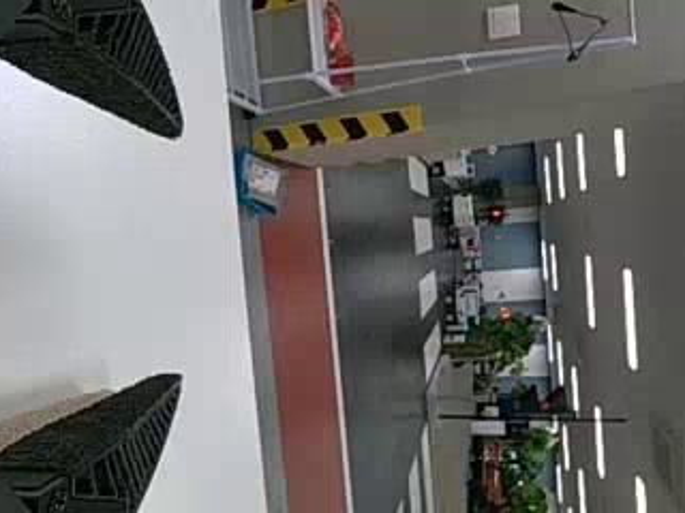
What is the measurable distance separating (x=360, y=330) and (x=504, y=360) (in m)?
5.77

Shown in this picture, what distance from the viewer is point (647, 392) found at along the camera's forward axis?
521.9 centimetres

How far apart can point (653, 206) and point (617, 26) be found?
3.70m

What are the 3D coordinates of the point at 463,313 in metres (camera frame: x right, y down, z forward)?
(2.479, 1.158, 9.365)

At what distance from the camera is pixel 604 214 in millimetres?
6683

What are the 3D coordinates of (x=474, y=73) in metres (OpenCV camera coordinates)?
(0.536, -0.744, 1.848)

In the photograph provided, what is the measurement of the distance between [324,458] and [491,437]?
10.64 metres

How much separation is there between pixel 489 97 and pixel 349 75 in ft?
1.88

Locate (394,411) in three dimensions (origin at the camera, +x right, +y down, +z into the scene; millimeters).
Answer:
(545, 1596, 4747)

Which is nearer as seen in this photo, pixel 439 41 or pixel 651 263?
pixel 439 41

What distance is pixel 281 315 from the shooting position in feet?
8.34

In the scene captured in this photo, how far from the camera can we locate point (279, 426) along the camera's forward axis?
2.43m

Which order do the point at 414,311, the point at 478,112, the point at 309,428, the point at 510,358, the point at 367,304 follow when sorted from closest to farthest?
the point at 478,112 → the point at 309,428 → the point at 367,304 → the point at 414,311 → the point at 510,358

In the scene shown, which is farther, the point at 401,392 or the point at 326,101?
the point at 401,392

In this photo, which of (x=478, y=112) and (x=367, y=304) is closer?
(x=478, y=112)

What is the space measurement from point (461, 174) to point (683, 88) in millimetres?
7698

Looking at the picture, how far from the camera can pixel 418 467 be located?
5560mm

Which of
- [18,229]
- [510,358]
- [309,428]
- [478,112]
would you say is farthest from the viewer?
[510,358]

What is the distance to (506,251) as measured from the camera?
11411mm

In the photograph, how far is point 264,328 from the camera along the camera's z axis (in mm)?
2332

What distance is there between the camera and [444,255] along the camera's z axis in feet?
32.52

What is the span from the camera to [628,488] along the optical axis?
6.07 m

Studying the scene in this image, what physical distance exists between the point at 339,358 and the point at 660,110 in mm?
2427
